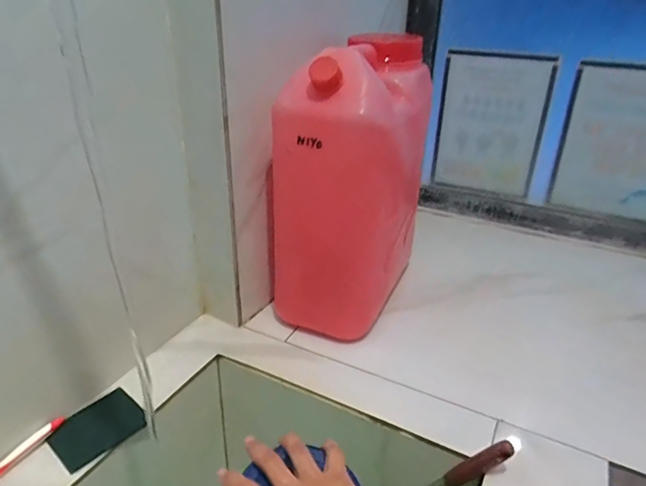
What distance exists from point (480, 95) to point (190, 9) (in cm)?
69.6

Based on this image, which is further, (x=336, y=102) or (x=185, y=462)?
(x=185, y=462)

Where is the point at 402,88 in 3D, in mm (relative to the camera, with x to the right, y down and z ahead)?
(120, -234, 725)

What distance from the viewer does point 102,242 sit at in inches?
25.24

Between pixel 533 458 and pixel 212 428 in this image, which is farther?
pixel 212 428

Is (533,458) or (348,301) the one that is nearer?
(533,458)

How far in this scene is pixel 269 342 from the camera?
0.754 metres

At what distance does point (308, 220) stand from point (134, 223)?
0.245 metres

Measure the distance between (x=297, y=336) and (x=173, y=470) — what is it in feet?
1.032

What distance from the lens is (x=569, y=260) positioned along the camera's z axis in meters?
1.132

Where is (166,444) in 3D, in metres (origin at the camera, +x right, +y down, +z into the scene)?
(-0.261, 0.334, 0.798)

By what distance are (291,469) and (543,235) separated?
36.99 inches

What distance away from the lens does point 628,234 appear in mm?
1122

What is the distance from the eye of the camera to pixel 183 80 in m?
0.630

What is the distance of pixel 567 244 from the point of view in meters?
1.138

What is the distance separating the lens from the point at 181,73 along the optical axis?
2.053 ft

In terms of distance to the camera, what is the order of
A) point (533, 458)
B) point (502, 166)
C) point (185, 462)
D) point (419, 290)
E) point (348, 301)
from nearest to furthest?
point (533, 458) < point (348, 301) < point (185, 462) < point (419, 290) < point (502, 166)

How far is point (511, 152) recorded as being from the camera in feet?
3.536

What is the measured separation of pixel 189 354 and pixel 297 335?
16.6 cm

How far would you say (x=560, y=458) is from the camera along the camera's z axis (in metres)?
0.585

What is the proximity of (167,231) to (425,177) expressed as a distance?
2.243ft

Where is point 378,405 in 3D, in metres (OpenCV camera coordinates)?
(0.074, 0.218, 0.643)

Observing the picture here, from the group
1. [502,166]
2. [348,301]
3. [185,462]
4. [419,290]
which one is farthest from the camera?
[502,166]
